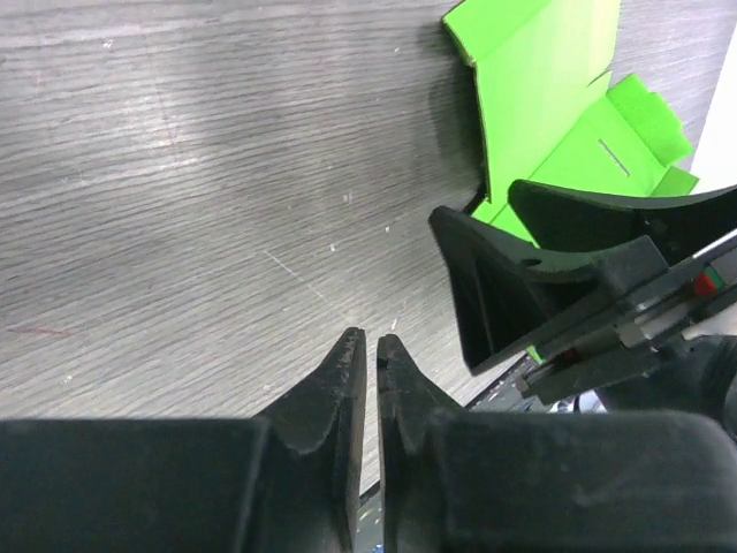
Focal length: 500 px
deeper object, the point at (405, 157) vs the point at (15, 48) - the point at (405, 157)
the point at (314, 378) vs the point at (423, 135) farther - the point at (423, 135)
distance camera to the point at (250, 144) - 6.7 in
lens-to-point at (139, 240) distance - 6.1 in
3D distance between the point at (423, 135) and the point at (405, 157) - 0.6 in
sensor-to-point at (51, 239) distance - 5.3 in
